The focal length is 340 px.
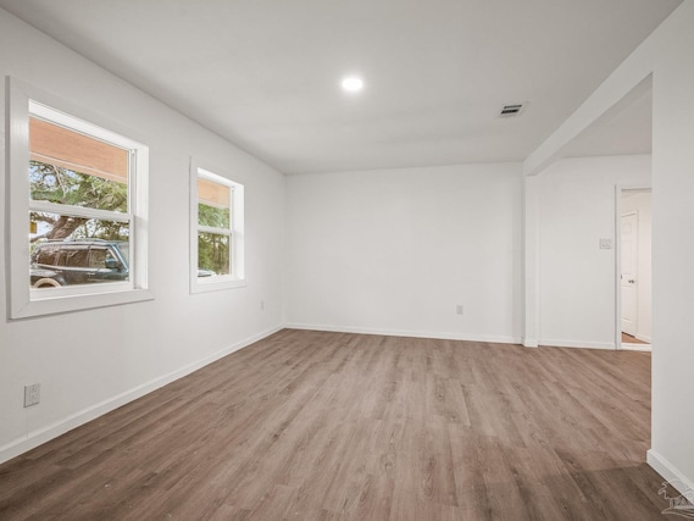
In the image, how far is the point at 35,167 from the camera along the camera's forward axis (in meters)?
2.22

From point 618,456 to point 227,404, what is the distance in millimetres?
2733

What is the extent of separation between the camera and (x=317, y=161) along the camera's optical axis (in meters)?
5.13

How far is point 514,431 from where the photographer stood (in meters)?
2.46

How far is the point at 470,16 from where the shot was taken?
6.55ft

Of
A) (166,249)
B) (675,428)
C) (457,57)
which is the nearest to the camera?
(675,428)

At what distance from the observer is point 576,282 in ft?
16.1

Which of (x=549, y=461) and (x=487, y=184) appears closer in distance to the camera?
(x=549, y=461)

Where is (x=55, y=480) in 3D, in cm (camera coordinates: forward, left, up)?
(179, 157, -118)

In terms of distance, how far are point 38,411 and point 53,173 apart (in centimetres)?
158

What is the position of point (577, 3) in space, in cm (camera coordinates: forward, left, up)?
(189, -124, 139)

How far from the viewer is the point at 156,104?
121 inches

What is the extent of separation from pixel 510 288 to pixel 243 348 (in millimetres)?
3916

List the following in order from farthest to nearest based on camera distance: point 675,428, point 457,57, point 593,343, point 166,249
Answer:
point 593,343 → point 166,249 → point 457,57 → point 675,428

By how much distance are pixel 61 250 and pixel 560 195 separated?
18.8ft

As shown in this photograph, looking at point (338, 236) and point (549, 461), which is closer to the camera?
point (549, 461)

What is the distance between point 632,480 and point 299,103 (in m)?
3.54

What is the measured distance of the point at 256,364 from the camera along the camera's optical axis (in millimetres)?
3856

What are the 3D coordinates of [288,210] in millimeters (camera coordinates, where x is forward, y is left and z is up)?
(5990, 1039, 880)

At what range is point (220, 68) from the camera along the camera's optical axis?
2547mm

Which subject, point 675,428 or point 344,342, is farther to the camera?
point 344,342

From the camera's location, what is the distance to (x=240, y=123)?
3.62 m

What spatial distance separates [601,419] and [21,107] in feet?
14.8
